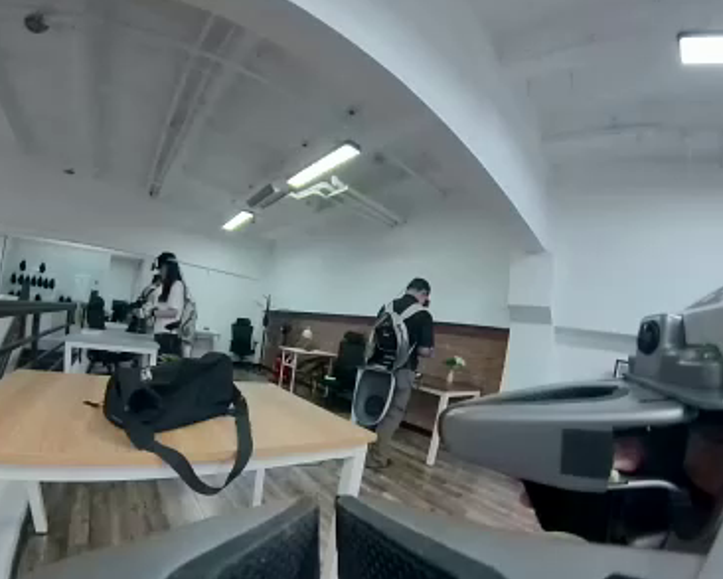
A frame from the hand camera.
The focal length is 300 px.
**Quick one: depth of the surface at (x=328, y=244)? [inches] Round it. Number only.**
211

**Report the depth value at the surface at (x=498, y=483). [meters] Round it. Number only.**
2.22

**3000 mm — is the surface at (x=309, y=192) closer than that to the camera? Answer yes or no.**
No

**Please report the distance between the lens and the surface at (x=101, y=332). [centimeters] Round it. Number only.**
233

